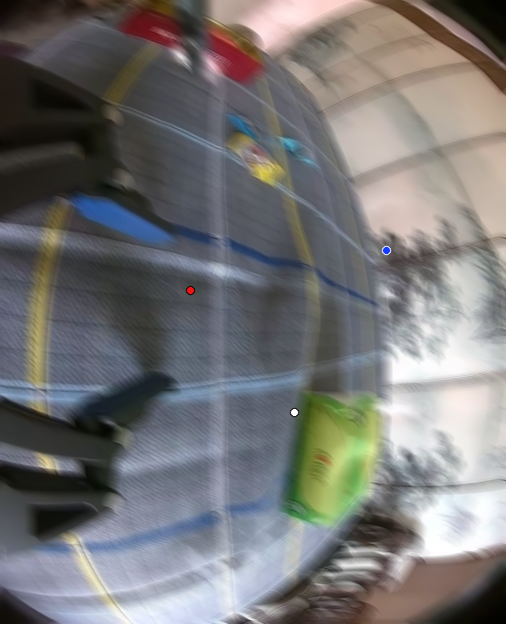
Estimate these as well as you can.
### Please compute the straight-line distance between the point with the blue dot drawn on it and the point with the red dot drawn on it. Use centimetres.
98.9

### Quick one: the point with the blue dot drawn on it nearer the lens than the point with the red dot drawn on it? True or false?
false

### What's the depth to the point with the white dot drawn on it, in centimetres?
17.6

